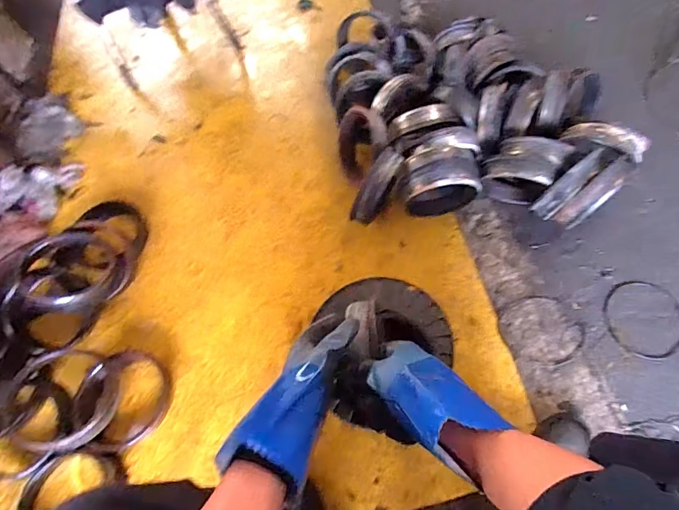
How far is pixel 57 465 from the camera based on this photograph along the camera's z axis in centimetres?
72.5

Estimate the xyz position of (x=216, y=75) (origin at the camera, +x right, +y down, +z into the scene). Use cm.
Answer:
(-34.5, -51.2, 119.1)

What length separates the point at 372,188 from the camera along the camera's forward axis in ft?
2.484

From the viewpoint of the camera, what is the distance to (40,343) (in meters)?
0.773

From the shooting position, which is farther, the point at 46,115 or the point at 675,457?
the point at 46,115

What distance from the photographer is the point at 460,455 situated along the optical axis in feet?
1.115

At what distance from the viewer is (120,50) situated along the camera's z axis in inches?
42.05

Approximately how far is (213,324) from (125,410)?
20.5 cm

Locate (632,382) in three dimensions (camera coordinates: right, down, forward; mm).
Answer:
(524, 227, 664)

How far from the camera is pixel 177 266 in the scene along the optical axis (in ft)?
2.899

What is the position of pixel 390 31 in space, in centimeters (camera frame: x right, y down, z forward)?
(12.2, -51.2, 91.1)

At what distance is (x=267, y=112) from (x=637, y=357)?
3.282 feet

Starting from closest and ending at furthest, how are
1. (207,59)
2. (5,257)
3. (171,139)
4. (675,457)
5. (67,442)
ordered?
(675,457) < (67,442) < (5,257) < (171,139) < (207,59)

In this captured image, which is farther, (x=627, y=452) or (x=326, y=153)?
(x=326, y=153)

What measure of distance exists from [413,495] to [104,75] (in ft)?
4.210

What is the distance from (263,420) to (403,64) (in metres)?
0.859

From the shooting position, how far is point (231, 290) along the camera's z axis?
85.6 centimetres

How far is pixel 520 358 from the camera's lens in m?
0.722

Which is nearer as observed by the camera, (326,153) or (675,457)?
(675,457)

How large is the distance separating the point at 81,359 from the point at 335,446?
0.502m

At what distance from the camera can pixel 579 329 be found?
2.349 feet

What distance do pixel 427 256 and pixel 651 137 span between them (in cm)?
64.2

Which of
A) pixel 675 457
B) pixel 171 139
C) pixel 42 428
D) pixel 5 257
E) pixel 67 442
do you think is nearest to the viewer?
pixel 675 457
